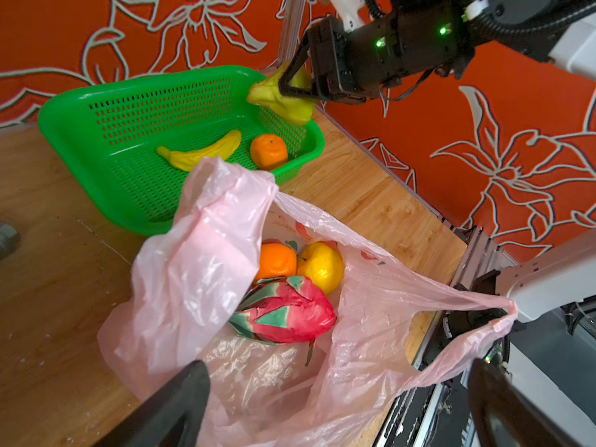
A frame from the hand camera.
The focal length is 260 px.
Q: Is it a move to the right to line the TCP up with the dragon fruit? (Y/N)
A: N
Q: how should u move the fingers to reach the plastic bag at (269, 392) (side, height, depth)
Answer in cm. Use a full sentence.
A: The end effector reaches the plastic bag with its fingertips after moving 8.7cm to the left, 25.8cm down and 15.6cm forward.
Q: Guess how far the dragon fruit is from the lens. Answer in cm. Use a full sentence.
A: The z-distance from the camera to the dragon fruit is 34.0cm.
